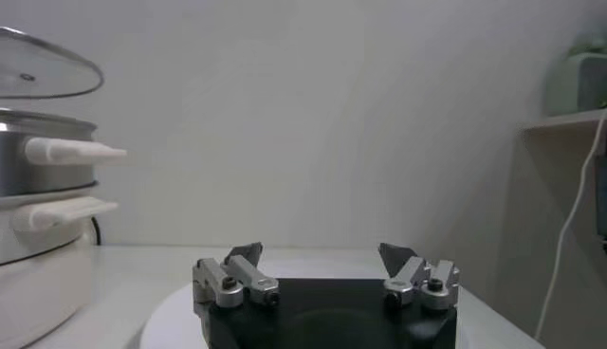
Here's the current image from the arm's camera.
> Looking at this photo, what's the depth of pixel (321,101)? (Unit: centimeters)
Approximately 63.5 centimetres
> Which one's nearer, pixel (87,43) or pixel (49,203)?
Pixel (49,203)
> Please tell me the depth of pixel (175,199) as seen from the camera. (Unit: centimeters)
Approximately 62.8 centimetres
